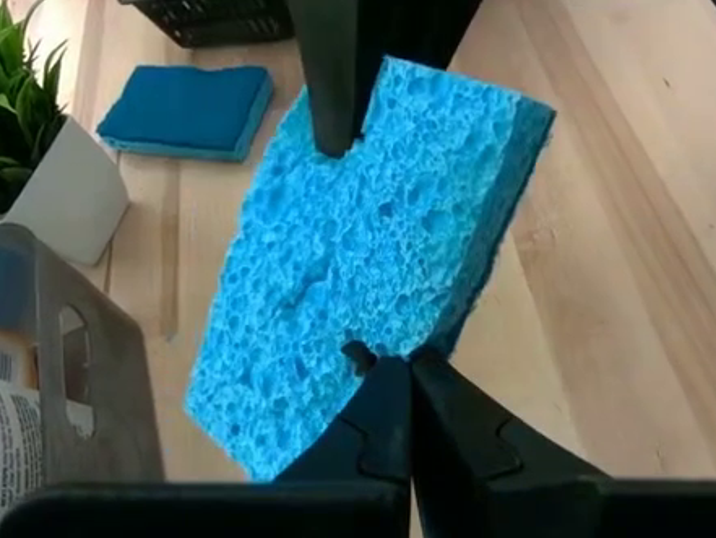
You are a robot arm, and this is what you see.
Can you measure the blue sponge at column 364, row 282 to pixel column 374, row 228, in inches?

0.4 in.

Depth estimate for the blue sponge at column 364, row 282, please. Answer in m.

0.102 m.

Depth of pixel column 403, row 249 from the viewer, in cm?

9.7 cm.

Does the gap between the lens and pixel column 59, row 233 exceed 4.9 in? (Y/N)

Y.

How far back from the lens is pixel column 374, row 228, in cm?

10.1 cm.

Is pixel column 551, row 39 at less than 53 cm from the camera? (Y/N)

Y.

